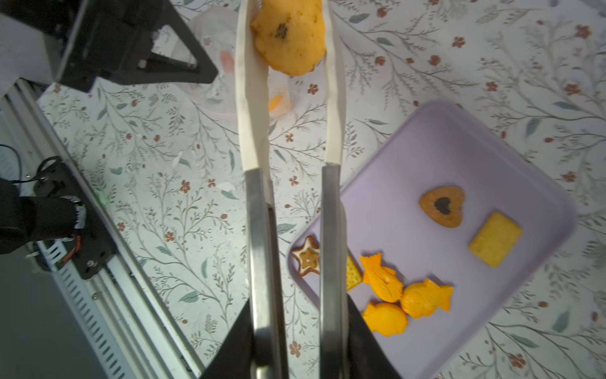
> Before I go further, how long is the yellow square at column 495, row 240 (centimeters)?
5.7 cm
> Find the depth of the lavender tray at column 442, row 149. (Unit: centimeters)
28.9 cm
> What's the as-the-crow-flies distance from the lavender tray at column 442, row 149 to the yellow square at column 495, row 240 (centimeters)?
12.1 cm
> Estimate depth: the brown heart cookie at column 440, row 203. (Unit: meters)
0.272 m
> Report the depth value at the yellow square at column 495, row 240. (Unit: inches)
10.2 in
